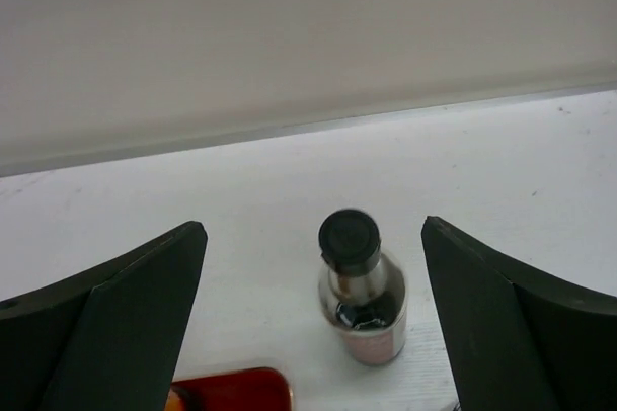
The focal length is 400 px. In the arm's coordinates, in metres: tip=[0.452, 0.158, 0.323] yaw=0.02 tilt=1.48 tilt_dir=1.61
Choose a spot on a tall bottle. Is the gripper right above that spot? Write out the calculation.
Tall bottle: at (361, 284)
Spot straight below the gripper: (349, 322)
Gap right in the image ≈ 0.012 m
Gap up in the image ≈ 0.009 m
Image right, in the arm's axes = (cos(yaw), sin(yaw)) = (cos(0.02), sin(0.02)) = (1.000, 0.020)
Image up, in the arm's axes = (-sin(yaw), cos(yaw)) = (-0.020, 1.000)
Move = gap right * image right + gap up * image up = 0.012 * (1.000, 0.020) + 0.009 * (-0.020, 1.000) = (0.012, 0.009) m
Goal = tip + move = (0.452, 0.158) + (0.012, 0.009) = (0.464, 0.167) m
Length of the move = sqrt(0.012^2 + 0.009^2) = 0.015 m
Lined up (within 0.02 m)? 0.015 < 0.02, so yes
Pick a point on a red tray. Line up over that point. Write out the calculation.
Red tray: at (253, 391)
Spot straight below the gripper: (349, 322)
Gap right in the image ≈ -0.112 m
Gap up in the image ≈ -0.019 m
Image right, in the arm's axes = (cos(yaw), sin(yaw)) = (cos(0.02), sin(0.02)) = (1.000, 0.020)
Image up, in the arm's axes = (-sin(yaw), cos(yaw)) = (-0.020, 1.000)
Move = gap right * image right + gap up * image up = -0.112 * (1.000, 0.020) + (-0.019) * (-0.020, 1.000) = (-0.112, -0.021) m
Goal = tip + move = (0.452, 0.158) + (-0.112, -0.021) = (0.340, 0.137) m
Length of the move = sqrt((-0.112)^2 + (-0.021)^2) = 0.114 m
Lined up to begin with (within 0.02 m)? 0.114 >= 0.02, so no
